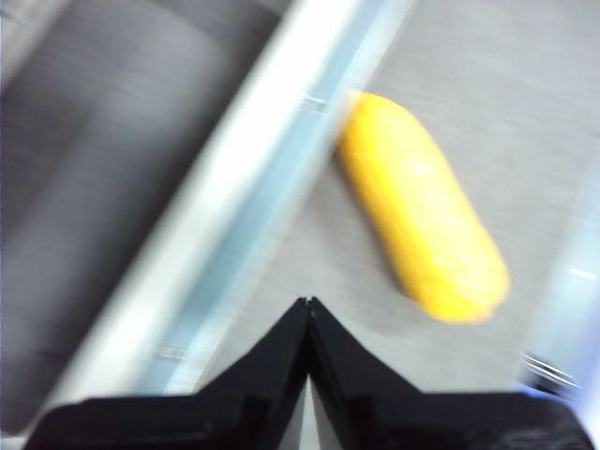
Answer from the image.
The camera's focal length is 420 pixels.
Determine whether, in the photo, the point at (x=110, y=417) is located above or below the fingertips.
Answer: In the photo, the point at (x=110, y=417) is below the fingertips.
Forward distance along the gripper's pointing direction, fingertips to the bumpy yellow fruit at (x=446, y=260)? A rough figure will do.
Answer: About 4 inches.
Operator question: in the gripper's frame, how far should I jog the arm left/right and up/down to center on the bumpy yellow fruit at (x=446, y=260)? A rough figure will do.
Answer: Right by 3 inches, down by 1 inch.
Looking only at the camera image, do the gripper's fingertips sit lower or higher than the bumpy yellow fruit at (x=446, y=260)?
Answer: In the camera image, the gripper's fingertips appear lower than the bumpy yellow fruit at (x=446, y=260).
